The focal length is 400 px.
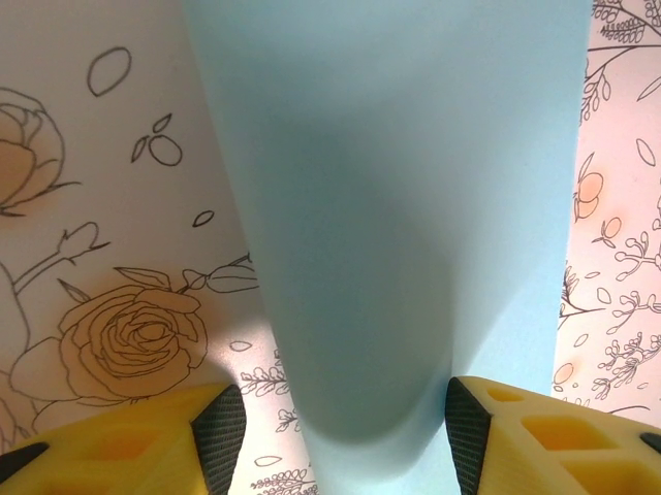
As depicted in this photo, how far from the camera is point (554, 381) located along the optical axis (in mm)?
142

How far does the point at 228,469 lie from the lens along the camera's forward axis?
0.086 meters

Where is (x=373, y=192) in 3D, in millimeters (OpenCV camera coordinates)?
(8, -11, 82)

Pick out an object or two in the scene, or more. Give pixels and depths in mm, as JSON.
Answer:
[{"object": "paper", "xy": [414, 206], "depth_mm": 87}]

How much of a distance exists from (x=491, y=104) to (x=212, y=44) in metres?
0.058

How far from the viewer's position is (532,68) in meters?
0.088

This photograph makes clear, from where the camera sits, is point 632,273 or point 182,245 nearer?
point 182,245

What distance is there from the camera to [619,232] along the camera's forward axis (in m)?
0.125

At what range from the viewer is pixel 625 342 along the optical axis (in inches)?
5.96

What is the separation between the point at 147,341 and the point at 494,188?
0.083m

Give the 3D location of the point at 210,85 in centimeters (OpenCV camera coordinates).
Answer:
(-2.1, -2.7, 6.7)

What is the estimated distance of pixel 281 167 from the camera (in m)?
0.075

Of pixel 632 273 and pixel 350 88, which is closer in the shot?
pixel 350 88

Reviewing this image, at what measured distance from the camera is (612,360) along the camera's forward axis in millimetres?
153

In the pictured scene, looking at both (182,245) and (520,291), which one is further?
(520,291)

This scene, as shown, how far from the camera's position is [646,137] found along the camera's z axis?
4.47 inches

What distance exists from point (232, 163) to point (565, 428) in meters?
0.075

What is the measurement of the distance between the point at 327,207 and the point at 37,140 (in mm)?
49
